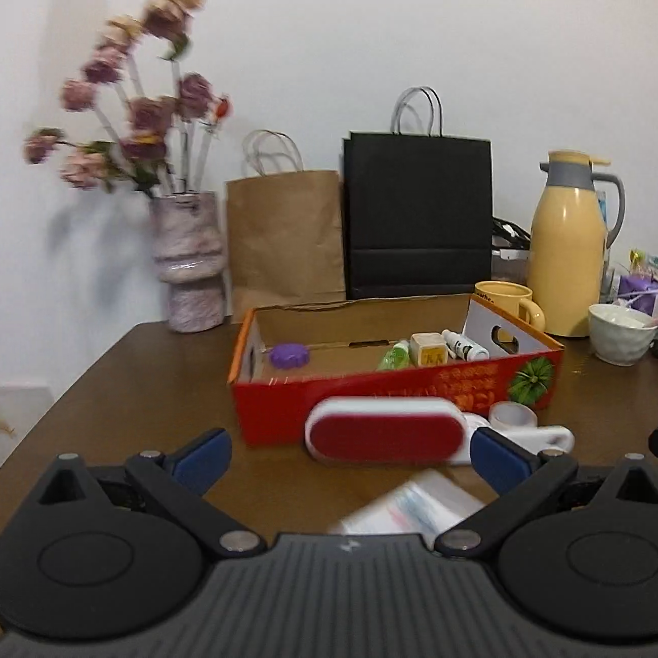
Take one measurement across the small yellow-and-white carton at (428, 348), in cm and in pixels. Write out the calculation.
Physical span: about 4.9 cm
Edges: (409, 350), (447, 348)
Apparent span = sqrt((447 - 409)^2 + (350 - 348)^2) = 38 px
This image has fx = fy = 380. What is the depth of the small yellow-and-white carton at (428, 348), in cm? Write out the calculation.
Depth = focal length * physical span / apparent span = 380 * 4.9 / 38 = 49.0 cm
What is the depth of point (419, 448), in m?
0.29
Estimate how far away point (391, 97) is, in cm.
62.2
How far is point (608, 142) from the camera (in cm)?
68.0
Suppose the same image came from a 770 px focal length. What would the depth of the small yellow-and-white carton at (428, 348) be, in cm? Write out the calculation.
Depth = focal length * physical span / apparent span = 770 * 4.9 / 38 = 99.3 cm
